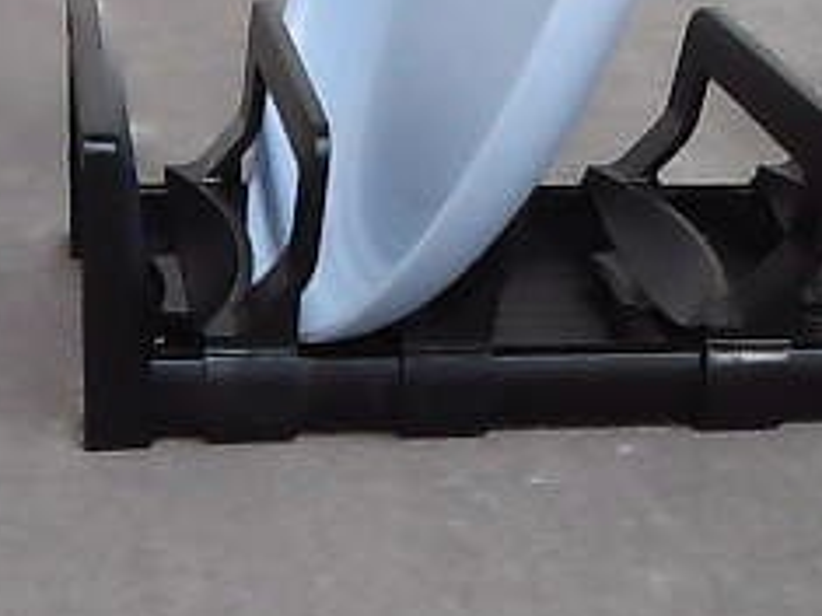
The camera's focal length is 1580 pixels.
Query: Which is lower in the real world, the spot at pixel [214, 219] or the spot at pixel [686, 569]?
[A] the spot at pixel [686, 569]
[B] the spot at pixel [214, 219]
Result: A
